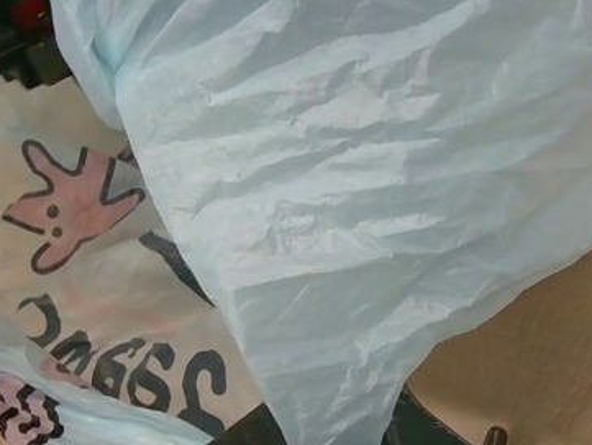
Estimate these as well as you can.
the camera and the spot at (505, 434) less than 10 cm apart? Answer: No.
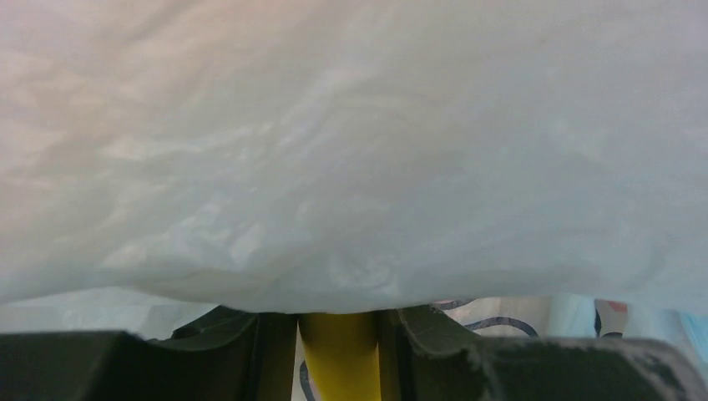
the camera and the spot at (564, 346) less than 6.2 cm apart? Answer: Yes.
